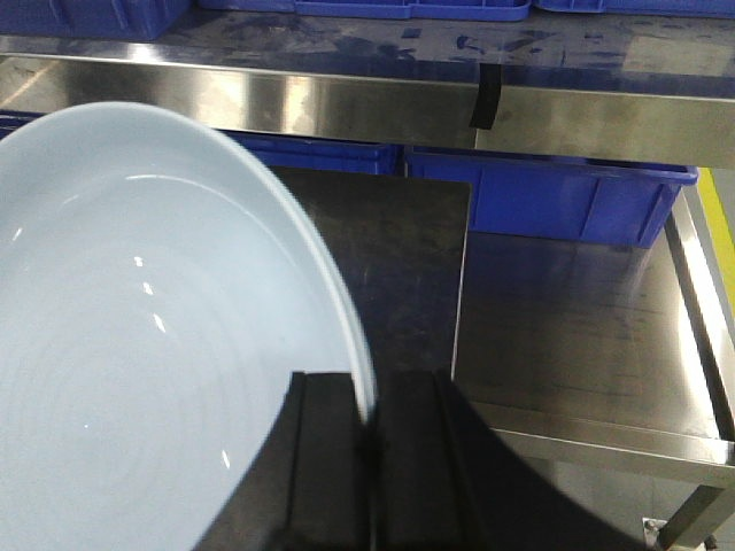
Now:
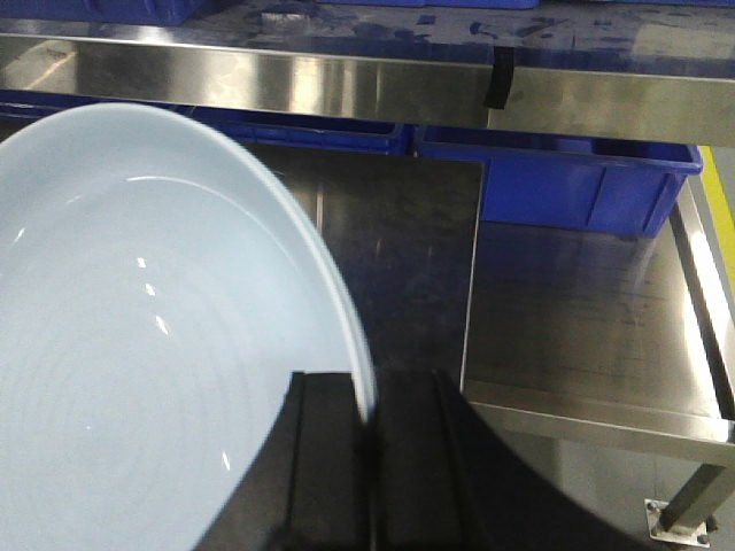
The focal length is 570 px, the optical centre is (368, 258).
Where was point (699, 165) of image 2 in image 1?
[694, 176]
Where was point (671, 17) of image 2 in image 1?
[664, 31]
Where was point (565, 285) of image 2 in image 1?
[559, 299]
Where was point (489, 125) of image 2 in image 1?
[477, 146]
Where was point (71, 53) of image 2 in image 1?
[39, 71]
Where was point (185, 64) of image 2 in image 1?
[159, 83]
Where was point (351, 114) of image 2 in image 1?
[335, 134]
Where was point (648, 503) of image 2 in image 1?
[646, 521]
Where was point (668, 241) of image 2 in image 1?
[664, 252]
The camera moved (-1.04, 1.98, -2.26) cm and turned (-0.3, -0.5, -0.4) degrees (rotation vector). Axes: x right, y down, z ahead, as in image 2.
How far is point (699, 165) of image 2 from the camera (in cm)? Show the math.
Same point in image 1: (694, 176)
Lens distortion: small
Corrected for the turn = (694, 176) rotated by (0.3, 0.5, 0.4) degrees = (701, 175)
Parallax in y = 175 - 165 = 10 px
Pixels from centre = 175 - 258 = -83 px
Depth = (focal length * move down - pixels from centre * move ahead) / parallax = (570 * 1.98 - (-83) * (-2.26)) / 10 = (1128.6 - 187.58) / 10 = 941.02 / 10 = 94.1 cm
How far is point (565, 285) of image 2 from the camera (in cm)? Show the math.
Same point in image 1: (559, 299)
Lens distortion: small
Corrected for the turn = (559, 299) rotated by (0.3, 0.5, 0.4) degrees = (564, 297)
Parallax in y = 297 - 285 = 12 px
Pixels from centre = 297 - 258 = 39 px
Depth = (focal length * move down - pixels from centre * move ahead) / parallax = (570 * 1.98 - 39 * (-2.26)) / 12 = (1128.6 - (-88.14)) / 12 = 1216.74 / 12 = 101.4 cm
